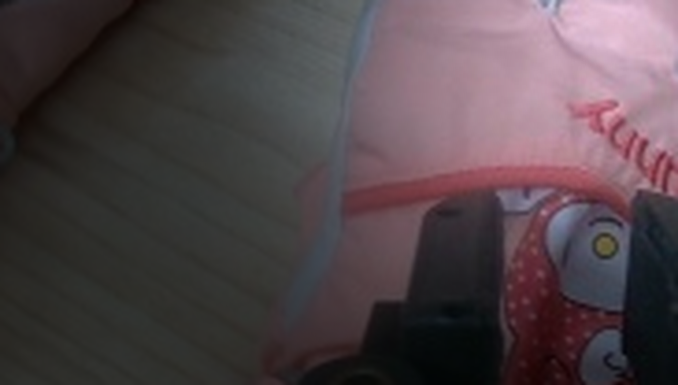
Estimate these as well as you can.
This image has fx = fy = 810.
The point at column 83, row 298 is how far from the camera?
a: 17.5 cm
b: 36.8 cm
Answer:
a
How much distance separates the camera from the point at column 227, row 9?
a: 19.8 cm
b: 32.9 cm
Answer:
a
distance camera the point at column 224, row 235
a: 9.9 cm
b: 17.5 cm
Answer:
b
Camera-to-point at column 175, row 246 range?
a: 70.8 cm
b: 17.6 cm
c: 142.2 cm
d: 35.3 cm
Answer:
b
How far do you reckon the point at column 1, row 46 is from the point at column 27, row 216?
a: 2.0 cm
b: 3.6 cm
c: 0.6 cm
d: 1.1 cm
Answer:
b
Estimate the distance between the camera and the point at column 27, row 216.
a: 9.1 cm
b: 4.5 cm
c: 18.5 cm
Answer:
c
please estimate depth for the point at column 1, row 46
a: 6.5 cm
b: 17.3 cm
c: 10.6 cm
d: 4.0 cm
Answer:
b
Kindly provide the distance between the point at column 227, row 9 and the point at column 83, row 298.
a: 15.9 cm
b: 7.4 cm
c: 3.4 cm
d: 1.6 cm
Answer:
b
